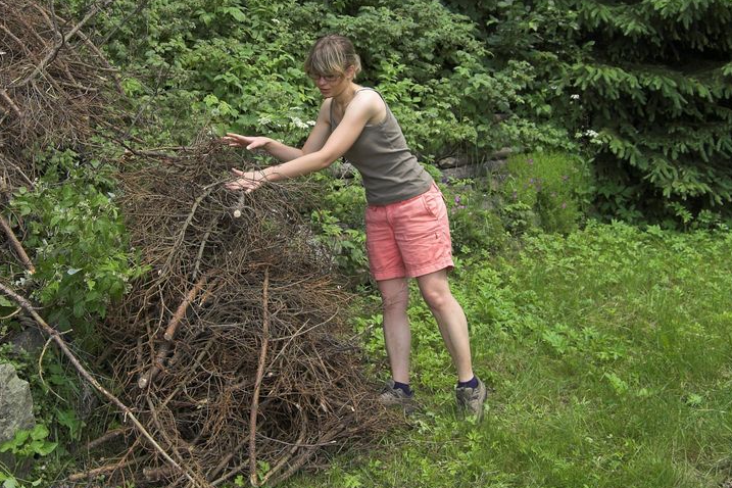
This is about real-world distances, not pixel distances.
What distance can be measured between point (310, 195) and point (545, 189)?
305 centimetres

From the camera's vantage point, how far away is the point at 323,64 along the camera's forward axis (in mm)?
3782

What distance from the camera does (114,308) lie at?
12.2 ft

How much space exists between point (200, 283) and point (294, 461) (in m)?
0.88

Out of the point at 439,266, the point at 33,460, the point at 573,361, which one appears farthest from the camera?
the point at 573,361

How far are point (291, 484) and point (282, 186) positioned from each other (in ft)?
4.78

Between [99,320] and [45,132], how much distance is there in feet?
3.97

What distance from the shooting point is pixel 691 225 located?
7.68 m

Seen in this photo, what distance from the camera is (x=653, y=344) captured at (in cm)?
494

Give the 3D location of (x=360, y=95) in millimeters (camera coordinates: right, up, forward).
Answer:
(-23, 680, 3872)

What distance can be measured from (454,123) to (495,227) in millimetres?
1014

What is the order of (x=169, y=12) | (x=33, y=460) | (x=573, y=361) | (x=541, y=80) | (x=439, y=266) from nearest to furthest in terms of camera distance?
(x=33, y=460), (x=439, y=266), (x=573, y=361), (x=169, y=12), (x=541, y=80)

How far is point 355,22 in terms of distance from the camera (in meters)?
7.42

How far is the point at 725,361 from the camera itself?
4.66m

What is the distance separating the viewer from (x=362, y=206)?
586cm

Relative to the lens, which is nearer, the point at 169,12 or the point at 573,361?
the point at 573,361

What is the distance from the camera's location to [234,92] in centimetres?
640

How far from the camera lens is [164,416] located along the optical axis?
11.5 feet

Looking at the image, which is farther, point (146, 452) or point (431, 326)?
point (431, 326)

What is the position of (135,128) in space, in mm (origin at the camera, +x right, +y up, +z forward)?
(-1374, 690, 5046)

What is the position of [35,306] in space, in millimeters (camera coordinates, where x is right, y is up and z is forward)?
(-1395, -265, 3583)

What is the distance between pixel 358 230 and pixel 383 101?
1.96 m

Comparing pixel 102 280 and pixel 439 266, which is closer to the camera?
pixel 102 280
